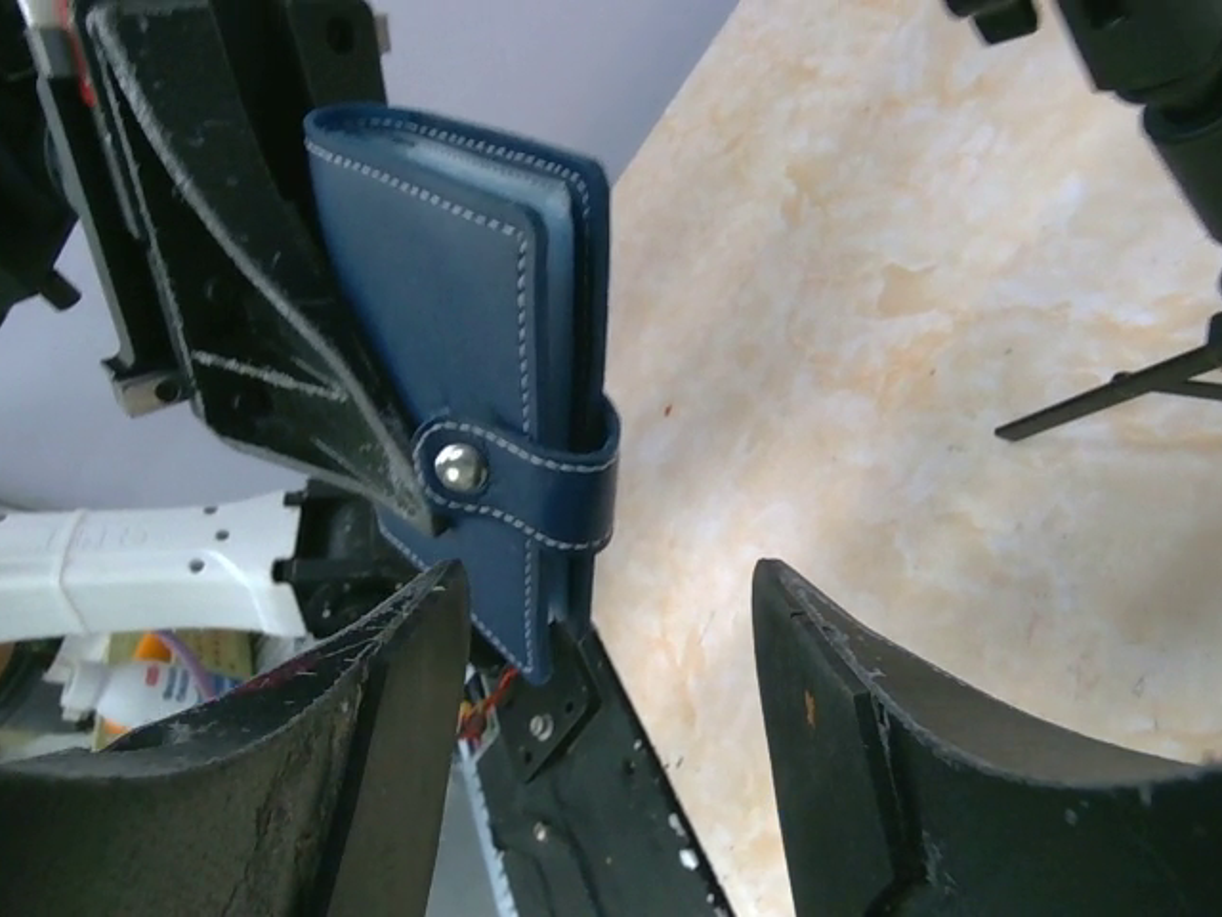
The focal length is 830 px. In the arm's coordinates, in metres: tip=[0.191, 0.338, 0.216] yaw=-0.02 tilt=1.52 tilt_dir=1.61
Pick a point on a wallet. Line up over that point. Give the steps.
Wallet: pixel (461, 209)
Spot straight below the gripper: (1069, 783)
Gap right in the picture ~ 0.017 m (measured in the arm's xy plane; from this camera angle, the point appears left of the landing spot)
Gap up in the picture ~ 0.042 m
Picture right, in the arm's axes = (cos(yaw), sin(yaw)) = (cos(-0.02), sin(-0.02)) = (1.000, -0.020)
Picture up, in the arm's axes = (-sin(yaw), cos(yaw)) = (0.020, 1.000)
Move = gap right * picture right + gap up * picture up = 0.017 * (1.000, -0.020) + 0.042 * (0.020, 1.000) = (0.018, 0.042) m
New position = tip + move = (0.191, 0.338) + (0.018, 0.042) = (0.209, 0.380) m
Length of the move = sqrt(0.018**2 + 0.042**2) = 0.046 m
Lined up to begin with (within 0.02 m)? 0.046 >= 0.02, so no
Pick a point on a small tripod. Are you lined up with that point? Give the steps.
Small tripod: pixel (1196, 58)
Spot straight below the gripper: (1069, 783)
Gap right in the picture ~ 0.113 m
Gap up in the picture ~ 0.057 m
Picture right, in the arm's axes = (cos(yaw), sin(yaw)) = (cos(-0.02), sin(-0.02)) = (1.000, -0.020)
Picture up, in the arm's axes = (-sin(yaw), cos(yaw)) = (0.020, 1.000)
Move = gap right * picture right + gap up * picture up = 0.113 * (1.000, -0.020) + 0.057 * (0.020, 1.000) = (0.114, 0.055) m
New position = tip + move = (0.191, 0.338) + (0.114, 0.055) = (0.305, 0.393) m
Length of the move = sqrt(0.114**2 + 0.055**2) = 0.127 m
Lined up (within 0.02 m)? 0.127 >= 0.02, so no
